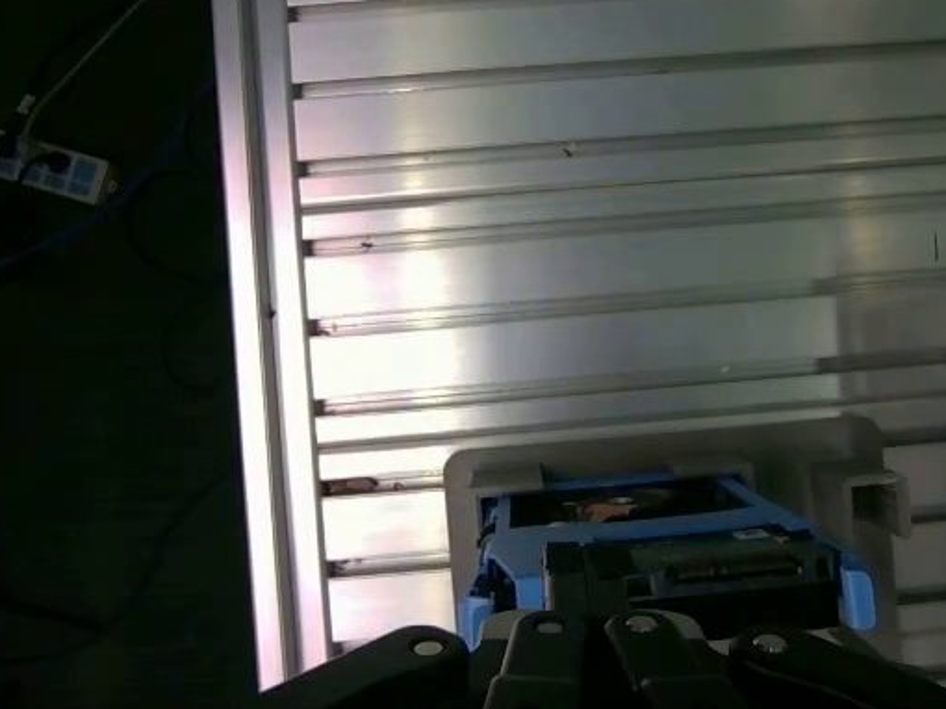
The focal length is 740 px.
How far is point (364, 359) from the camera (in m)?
0.367
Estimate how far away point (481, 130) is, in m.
0.372
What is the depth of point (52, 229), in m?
1.176
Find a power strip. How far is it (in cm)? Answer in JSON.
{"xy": [88, 182], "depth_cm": 116.8}
